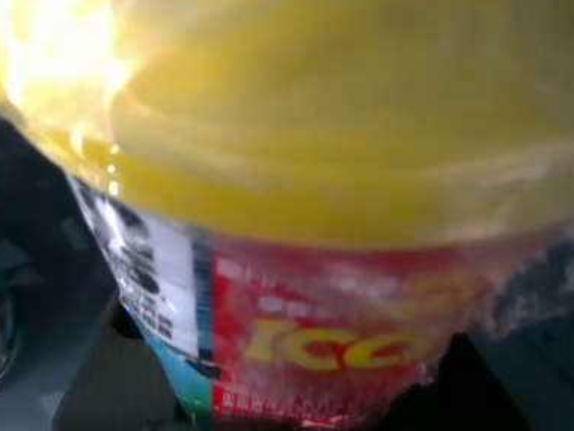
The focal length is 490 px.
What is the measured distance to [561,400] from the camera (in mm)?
293

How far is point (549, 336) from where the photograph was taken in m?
0.290

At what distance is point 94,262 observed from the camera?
25.8cm

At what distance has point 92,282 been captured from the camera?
0.828ft

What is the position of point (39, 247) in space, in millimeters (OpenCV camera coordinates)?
(-135, 18, 255)

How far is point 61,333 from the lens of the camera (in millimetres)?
236

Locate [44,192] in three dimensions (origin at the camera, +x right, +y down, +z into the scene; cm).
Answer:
(-14.2, -1.4, 27.2)

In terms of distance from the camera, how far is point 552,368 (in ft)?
0.972

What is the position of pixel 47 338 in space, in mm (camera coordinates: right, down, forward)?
(-119, 61, 232)

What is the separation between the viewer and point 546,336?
29.1cm

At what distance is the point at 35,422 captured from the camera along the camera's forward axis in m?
0.213

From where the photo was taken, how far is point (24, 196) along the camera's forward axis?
0.879 feet
